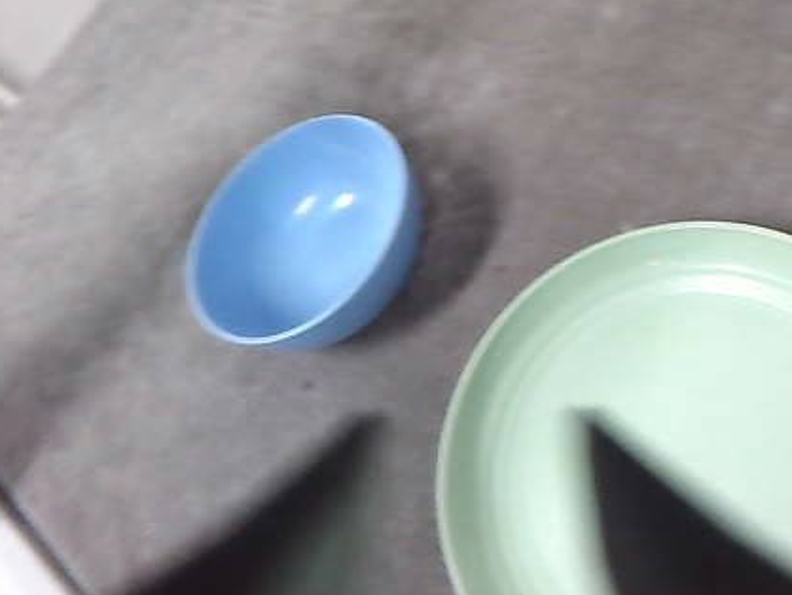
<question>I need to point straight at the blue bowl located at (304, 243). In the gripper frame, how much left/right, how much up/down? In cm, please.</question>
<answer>9.9 cm left, 11.4 cm down.</answer>
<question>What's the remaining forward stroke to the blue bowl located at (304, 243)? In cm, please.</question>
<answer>About 35.8 cm.</answer>
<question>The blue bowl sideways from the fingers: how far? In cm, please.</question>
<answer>9.9 cm left.</answer>
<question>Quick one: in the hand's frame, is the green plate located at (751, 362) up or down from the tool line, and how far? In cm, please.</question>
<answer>10.4 cm down.</answer>
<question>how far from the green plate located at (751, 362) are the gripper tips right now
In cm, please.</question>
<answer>About 25.4 cm.</answer>
